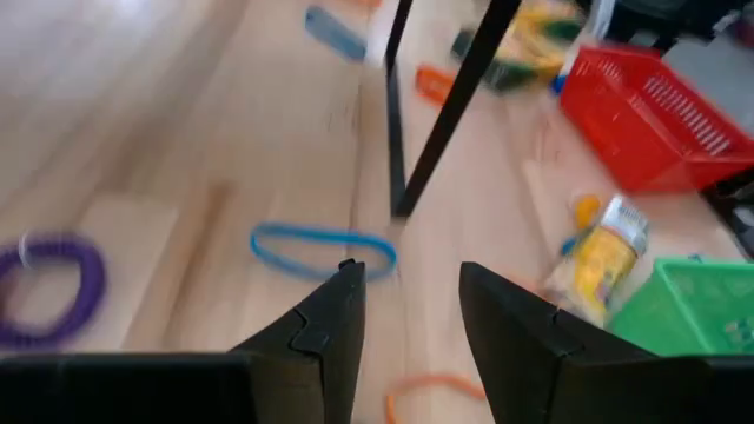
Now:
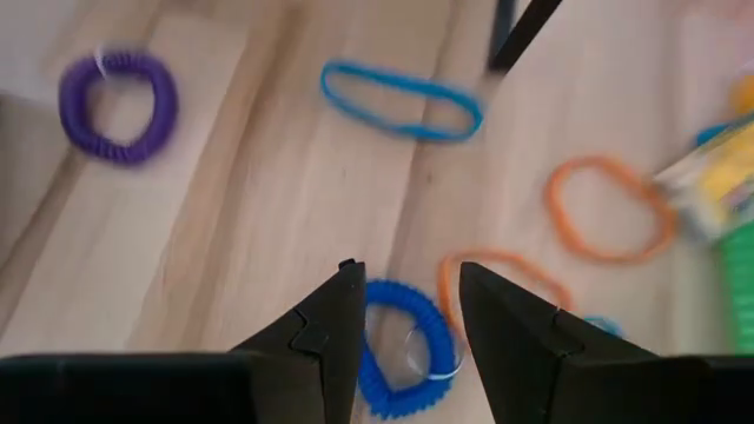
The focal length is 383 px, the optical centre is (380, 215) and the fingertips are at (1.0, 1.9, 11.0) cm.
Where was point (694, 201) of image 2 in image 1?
[577, 299]
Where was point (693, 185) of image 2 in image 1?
[572, 284]
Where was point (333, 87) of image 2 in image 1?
[263, 246]
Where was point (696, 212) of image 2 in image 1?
[581, 306]
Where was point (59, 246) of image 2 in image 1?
out of view
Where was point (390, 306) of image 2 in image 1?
out of view
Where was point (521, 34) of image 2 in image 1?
[414, 186]
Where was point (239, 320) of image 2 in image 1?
out of view
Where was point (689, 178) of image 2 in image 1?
[568, 279]
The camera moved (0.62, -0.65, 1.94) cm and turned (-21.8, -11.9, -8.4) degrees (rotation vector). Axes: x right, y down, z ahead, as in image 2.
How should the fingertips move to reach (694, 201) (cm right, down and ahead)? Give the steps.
In image 1: (577, 299)
Lens distortion: small, but the shift is too small to rely on once the turn is undone
Depth ≈ 17.9 cm
Right of the camera ≈ 14.9 cm
Down from the camera ≈ -0.6 cm
Offset = (right, down, depth) − fingertips = (14.9, -0.6, 17.9) − (1.0, 1.9, 11.0) = (13.9, -2.5, 6.9) cm
Between the fingers? no
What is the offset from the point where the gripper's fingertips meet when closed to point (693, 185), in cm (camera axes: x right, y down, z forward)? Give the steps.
In image 1: (572, 284)
Lens distortion: small, but the shift is too small to rely on once the turn is undone
Depth ≈ 17.9 cm
Right of the camera ≈ 14.9 cm
Down from the camera ≈ -1.4 cm
Offset = (right, down, depth) − fingertips = (14.9, -1.4, 17.9) − (1.0, 1.9, 11.0) = (13.9, -3.3, 6.9) cm
Between the fingers? no
